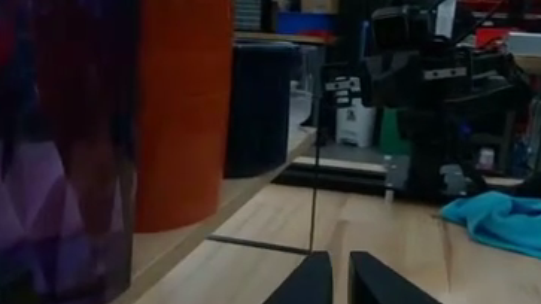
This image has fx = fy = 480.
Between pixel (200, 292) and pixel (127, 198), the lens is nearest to pixel (127, 198).
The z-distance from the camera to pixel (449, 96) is 58.4 centimeters.
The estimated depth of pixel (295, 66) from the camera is 34.9 centimeters.
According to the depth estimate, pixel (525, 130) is 336.1 centimeters from the camera.
